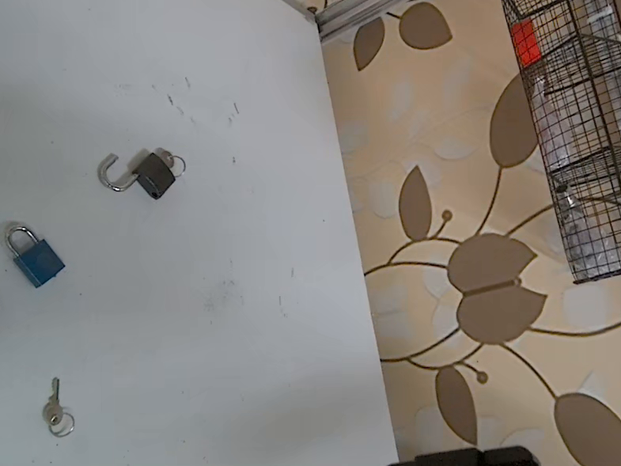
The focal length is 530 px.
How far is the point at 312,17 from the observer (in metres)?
0.88

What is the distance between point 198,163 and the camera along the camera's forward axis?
58.2cm

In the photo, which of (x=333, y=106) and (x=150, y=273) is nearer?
(x=150, y=273)

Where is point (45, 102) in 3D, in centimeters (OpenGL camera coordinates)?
(-20.8, 9.9, -46.4)

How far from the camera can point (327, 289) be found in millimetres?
708

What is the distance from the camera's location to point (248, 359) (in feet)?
1.86

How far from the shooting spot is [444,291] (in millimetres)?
791

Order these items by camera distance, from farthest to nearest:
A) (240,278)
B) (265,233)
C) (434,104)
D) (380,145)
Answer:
(380,145), (434,104), (265,233), (240,278)

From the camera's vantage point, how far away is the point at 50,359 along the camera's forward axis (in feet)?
1.36

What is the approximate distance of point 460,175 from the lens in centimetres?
78.6

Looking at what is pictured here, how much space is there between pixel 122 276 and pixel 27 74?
0.545 feet

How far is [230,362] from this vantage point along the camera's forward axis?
0.55 metres

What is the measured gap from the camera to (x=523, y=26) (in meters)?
0.61

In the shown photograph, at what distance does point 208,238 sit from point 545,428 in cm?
50.9

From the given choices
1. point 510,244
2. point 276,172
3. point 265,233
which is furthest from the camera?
point 510,244

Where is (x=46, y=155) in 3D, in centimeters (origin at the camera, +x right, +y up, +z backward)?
(-20.2, 5.7, -45.3)

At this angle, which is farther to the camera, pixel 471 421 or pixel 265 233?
pixel 471 421

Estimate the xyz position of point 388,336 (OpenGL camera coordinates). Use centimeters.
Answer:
(13.0, -15.6, -84.2)

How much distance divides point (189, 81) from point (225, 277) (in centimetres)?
20.5

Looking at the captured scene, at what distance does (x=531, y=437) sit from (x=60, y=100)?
671 mm

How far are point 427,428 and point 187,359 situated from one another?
0.44 m

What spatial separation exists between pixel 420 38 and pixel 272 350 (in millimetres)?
529

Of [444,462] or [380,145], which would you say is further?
[380,145]
